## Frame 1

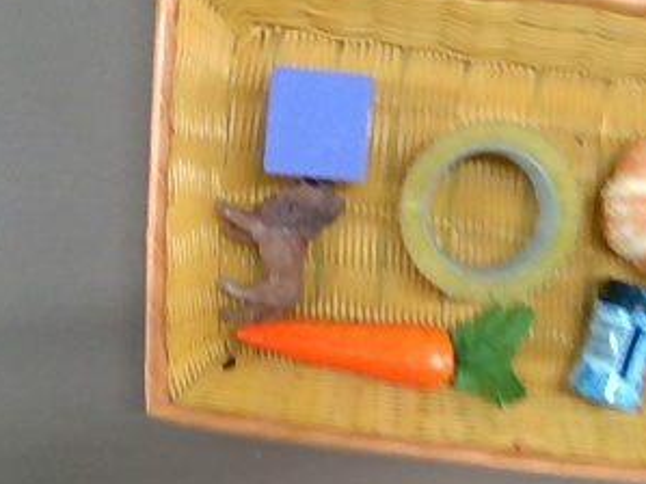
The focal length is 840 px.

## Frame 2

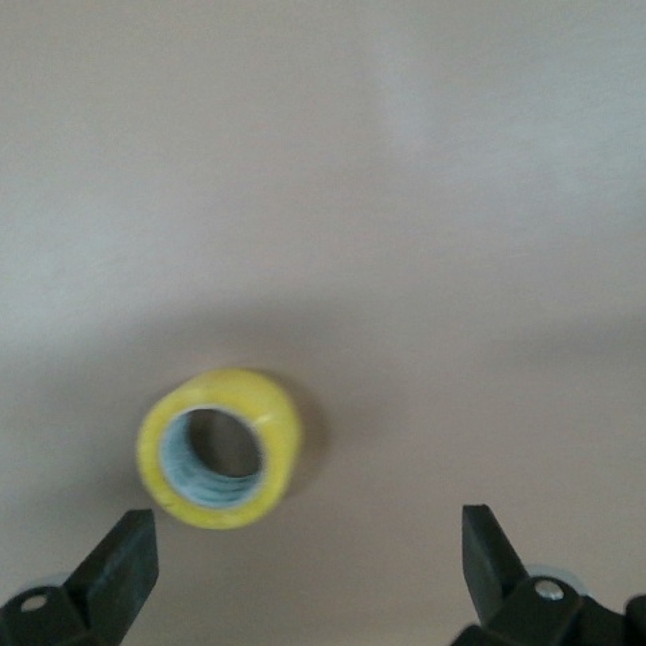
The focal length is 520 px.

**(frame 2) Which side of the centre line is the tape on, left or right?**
left

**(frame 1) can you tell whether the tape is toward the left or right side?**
right

